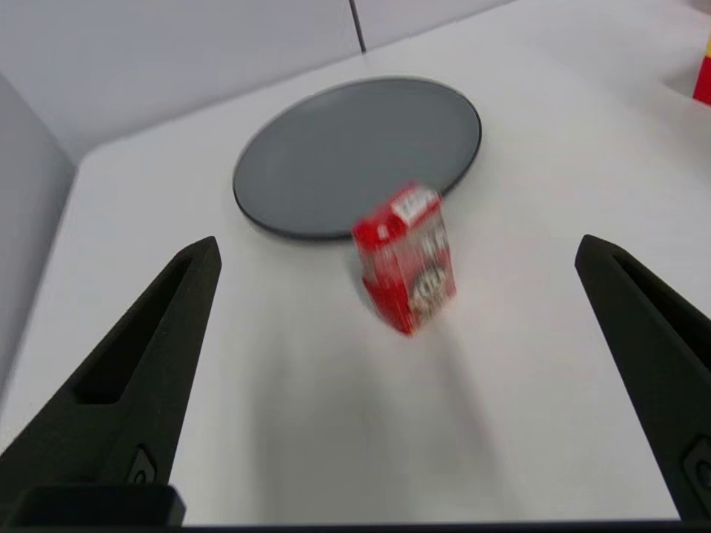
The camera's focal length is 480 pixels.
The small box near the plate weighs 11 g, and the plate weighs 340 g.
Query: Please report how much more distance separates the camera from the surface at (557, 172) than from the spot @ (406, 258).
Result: 10.4 centimetres
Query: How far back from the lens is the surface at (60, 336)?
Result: 38.4 centimetres
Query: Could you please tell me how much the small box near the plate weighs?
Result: 11 g.
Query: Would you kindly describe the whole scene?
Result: A small, slightly blurry red box stands on a table in front of a round, flat grey plate. Two dark gripper fingers reach in from the left and right sides, and part of a red and yellow object shows at the right edge.
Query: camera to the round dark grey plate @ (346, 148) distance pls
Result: 45.1 centimetres
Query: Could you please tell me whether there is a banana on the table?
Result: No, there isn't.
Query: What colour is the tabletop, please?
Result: White.
